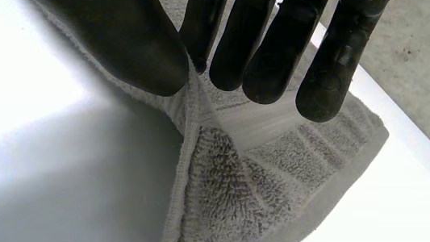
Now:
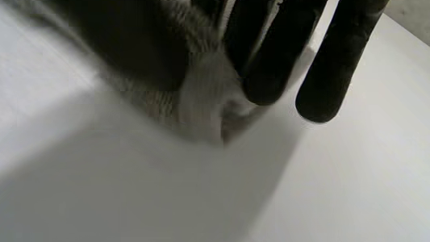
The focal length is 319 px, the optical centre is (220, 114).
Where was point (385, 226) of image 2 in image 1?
out of view
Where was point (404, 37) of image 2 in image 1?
out of view
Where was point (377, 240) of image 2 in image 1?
out of view
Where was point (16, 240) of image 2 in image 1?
out of view
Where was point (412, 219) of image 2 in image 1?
out of view
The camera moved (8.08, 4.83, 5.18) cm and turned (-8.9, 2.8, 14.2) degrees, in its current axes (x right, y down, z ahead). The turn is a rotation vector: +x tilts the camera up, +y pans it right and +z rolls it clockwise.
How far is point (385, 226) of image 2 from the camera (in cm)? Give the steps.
Match in image 1: out of view, so can't triangulate
Estimated depth ~ 16.2 cm
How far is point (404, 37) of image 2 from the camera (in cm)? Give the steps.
Match in image 1: out of view, so can't triangulate
Estimated depth ~ 47.7 cm
